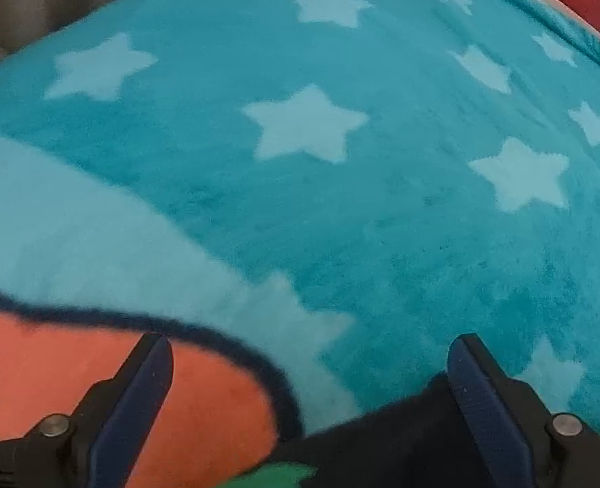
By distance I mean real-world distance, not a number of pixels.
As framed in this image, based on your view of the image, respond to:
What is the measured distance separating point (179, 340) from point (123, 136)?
9.7 centimetres

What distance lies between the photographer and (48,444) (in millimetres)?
64

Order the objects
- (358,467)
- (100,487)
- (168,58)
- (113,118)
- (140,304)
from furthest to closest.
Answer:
(168,58)
(113,118)
(140,304)
(358,467)
(100,487)

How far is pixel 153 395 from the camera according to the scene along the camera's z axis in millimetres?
97

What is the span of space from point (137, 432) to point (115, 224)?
0.317 ft

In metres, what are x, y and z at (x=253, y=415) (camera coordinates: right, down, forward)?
(-0.016, 0.059, 0.134)

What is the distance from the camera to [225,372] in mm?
140

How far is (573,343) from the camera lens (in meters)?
0.16

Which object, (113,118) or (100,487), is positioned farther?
(113,118)

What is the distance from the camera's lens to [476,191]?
0.19 m

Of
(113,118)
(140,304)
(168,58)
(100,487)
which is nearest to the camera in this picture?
(100,487)

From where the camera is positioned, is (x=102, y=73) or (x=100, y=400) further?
(x=102, y=73)

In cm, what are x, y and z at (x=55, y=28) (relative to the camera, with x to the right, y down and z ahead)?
(-17.2, -14.7, 22.8)

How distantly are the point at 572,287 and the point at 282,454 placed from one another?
0.15m

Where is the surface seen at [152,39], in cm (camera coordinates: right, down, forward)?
(-8.4, -11.3, 20.5)

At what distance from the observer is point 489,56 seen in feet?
0.88

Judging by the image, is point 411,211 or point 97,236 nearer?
point 97,236

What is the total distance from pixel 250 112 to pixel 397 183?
78 millimetres

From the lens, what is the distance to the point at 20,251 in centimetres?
14.3

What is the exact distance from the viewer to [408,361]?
0.486 feet

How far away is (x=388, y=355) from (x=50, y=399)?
0.12 m

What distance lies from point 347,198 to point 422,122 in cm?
7.1

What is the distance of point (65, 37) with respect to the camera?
0.651 ft
